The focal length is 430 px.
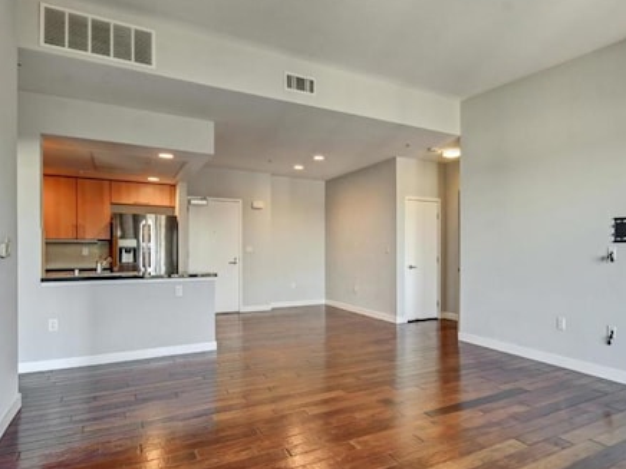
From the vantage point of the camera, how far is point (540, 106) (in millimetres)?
4253

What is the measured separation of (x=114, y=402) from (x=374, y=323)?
3976mm

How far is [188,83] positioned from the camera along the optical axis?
12.8 ft

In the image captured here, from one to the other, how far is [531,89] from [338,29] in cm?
223

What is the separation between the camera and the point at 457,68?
425 centimetres

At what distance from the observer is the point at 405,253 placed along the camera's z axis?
6605 millimetres

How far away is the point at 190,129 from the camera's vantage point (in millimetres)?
4977

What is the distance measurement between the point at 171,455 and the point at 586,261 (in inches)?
148

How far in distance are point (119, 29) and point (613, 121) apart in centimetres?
421

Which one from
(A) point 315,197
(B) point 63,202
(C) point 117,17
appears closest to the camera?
(C) point 117,17

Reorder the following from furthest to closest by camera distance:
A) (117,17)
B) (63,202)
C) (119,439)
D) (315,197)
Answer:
(315,197), (63,202), (117,17), (119,439)

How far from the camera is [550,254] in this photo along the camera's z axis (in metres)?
4.11

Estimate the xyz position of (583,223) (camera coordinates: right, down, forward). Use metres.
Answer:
(2.59, -0.11, 3.82)

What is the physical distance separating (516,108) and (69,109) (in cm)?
453

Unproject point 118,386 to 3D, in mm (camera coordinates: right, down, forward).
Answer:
(-1629, 1303, 3853)

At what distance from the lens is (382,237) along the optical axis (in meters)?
6.99

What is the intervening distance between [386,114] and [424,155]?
1.93m

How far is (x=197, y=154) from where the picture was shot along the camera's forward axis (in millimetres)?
5150

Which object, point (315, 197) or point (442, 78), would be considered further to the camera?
point (315, 197)

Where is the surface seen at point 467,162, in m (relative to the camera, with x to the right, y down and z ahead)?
(1.92, -0.89, 5.15)

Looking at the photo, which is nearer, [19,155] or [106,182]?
[19,155]

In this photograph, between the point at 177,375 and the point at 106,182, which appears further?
the point at 106,182

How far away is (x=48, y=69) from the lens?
3781 mm
